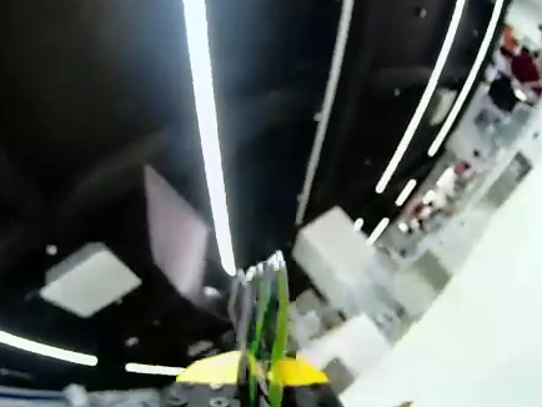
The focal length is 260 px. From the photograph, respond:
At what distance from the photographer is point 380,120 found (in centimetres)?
360.8

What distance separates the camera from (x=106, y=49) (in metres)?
1.364

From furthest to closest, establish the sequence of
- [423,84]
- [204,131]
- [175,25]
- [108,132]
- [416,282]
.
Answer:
[423,84] → [416,282] → [204,131] → [108,132] → [175,25]

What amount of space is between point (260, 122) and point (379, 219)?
3595mm

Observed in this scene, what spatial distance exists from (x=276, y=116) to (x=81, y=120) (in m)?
1.892

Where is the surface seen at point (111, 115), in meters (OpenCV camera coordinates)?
(-1.204, -0.728, 1.718)

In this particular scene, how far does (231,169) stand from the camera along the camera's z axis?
2.918 m

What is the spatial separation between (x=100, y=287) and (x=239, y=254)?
229.9 centimetres

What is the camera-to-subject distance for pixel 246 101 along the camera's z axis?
2410 mm

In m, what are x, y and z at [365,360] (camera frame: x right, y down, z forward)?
(0.710, 1.106, 1.596)

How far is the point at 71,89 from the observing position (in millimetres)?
1369

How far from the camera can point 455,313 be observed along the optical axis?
36.4cm

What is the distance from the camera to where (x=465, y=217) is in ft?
6.803

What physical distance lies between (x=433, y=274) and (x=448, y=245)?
0.401 m

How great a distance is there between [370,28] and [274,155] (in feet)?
6.338

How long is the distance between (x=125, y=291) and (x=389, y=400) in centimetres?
316.3

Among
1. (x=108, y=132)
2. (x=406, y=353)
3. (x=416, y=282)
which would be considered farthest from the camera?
(x=416, y=282)

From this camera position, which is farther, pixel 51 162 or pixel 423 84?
pixel 423 84

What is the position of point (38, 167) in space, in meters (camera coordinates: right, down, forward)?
(-1.802, -0.363, 1.481)

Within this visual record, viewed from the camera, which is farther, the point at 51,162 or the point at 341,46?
the point at 341,46

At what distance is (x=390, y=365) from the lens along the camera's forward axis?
39.9 centimetres

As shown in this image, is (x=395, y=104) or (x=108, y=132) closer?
(x=108, y=132)

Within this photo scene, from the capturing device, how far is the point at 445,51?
2989 mm
